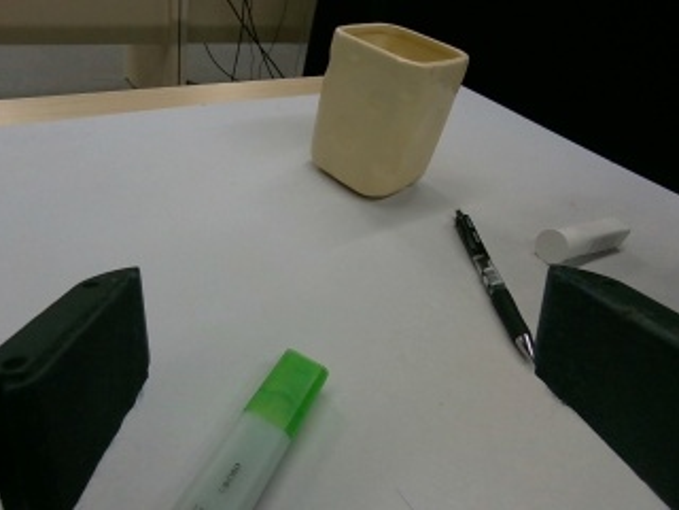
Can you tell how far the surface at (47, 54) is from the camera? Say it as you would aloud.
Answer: Two hundred five centimetres.
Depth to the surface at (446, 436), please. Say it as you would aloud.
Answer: Twenty-two centimetres.
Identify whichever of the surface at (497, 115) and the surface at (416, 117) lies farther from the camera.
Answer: The surface at (497, 115).
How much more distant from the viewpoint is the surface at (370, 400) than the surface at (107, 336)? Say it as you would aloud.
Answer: Sixteen centimetres.
